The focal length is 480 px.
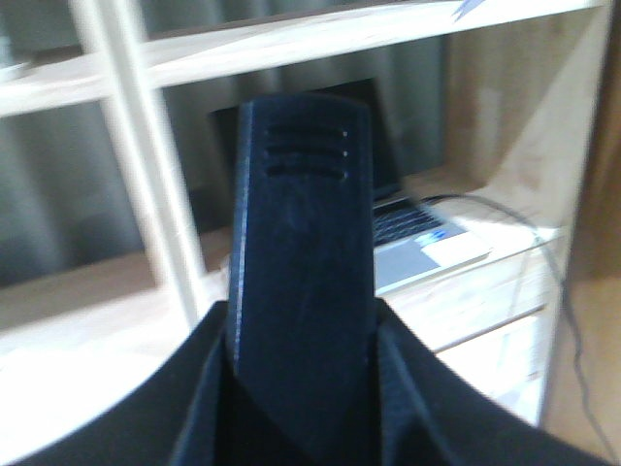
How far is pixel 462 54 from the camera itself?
0.871 m

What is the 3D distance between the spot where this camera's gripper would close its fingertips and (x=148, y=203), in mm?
366

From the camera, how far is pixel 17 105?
0.380m

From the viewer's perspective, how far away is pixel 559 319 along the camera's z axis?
86.3cm

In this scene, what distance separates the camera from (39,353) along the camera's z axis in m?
0.569

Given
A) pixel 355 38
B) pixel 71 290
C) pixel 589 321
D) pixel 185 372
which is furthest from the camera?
pixel 589 321

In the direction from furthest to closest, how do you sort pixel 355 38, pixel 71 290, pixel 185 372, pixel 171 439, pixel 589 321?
pixel 589 321 > pixel 71 290 > pixel 355 38 > pixel 185 372 > pixel 171 439

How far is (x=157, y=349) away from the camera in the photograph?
21.90 inches

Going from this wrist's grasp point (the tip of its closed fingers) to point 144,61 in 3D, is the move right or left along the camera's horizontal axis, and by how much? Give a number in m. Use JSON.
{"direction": "left", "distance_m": 0.133}

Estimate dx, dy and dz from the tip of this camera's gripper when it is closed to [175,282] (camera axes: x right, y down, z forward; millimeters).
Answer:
(-131, 48, 385)

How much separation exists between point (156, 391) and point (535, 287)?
2.651 feet

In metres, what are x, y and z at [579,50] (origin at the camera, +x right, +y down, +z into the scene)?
(0.371, -0.207, 0.649)

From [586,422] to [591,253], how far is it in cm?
35.4

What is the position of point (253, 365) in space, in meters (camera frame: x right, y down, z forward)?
(-0.008, 0.028, 0.084)

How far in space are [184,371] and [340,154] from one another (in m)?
0.053

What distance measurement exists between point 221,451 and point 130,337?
0.568 metres

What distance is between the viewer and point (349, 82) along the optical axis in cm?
87.6

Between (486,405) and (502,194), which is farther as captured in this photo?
(502,194)

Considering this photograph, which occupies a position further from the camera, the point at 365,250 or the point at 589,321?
the point at 589,321

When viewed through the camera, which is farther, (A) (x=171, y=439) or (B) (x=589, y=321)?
(B) (x=589, y=321)

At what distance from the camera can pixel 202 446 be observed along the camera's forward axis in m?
0.065

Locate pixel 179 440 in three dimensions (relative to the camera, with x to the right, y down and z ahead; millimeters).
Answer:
(-15, 30, 62)

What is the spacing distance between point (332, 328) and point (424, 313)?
2.086ft

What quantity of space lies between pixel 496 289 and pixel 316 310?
71.5 centimetres

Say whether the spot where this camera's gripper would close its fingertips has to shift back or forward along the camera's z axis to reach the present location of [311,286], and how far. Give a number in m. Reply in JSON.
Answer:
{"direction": "back", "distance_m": 0.026}

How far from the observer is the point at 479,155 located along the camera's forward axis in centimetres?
89.9

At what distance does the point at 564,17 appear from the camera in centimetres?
65.2
